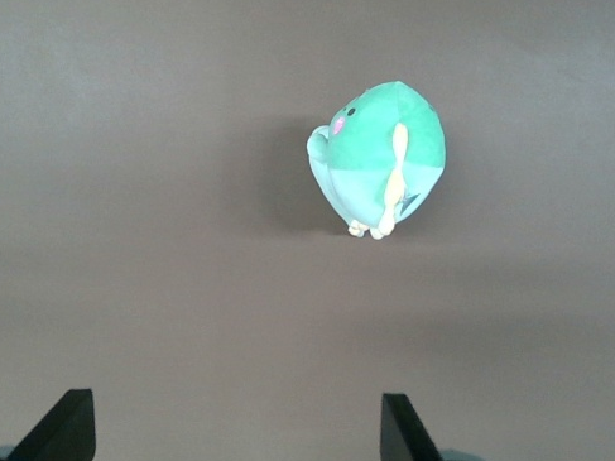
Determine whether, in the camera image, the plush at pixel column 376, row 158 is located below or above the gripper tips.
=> The plush at pixel column 376, row 158 appears above the gripper tips in the camera image.
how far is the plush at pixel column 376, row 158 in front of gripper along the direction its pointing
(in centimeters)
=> 24.9 centimeters from the fingertips.
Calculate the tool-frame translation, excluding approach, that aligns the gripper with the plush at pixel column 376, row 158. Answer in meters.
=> Shift 0.097 meters to the right and 0.088 meters up.
